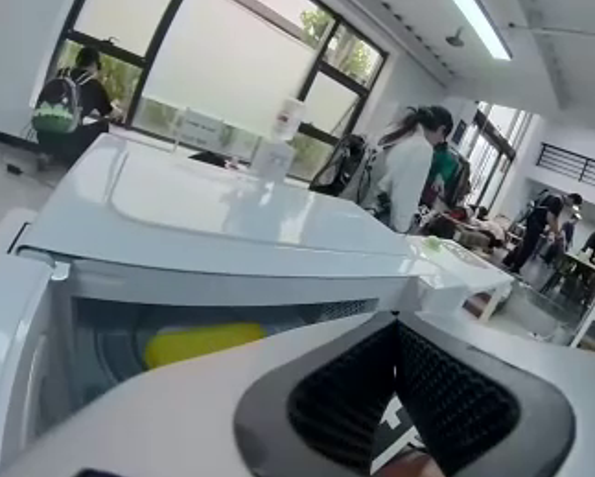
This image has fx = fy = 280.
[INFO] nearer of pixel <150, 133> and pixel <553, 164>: pixel <150, 133>
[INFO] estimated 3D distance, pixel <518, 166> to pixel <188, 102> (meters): 5.93
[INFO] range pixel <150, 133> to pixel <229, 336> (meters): 3.16
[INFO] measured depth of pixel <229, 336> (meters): 0.38
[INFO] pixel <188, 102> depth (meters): 2.86
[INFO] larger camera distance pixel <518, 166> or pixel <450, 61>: pixel <518, 166>
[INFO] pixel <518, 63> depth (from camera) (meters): 2.09
